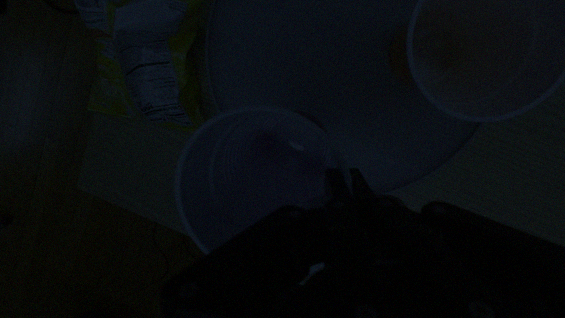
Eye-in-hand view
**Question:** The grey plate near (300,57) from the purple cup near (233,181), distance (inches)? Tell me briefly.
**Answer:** The distance is about 6.1 inches.

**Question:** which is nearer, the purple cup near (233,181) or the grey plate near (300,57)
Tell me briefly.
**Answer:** The purple cup, by the look of it.

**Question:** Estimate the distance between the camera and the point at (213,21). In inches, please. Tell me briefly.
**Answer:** The point at (213,21) sits about 11.9 inches away.

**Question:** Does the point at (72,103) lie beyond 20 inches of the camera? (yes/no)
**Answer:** Yes

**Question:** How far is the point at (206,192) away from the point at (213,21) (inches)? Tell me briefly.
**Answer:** Best guess: 7.3 inches.

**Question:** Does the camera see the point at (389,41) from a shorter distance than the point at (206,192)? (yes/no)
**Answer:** No

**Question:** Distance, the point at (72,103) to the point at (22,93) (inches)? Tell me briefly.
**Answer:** They're about 8.0 inches apart.

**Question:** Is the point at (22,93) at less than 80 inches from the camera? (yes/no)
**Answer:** Yes

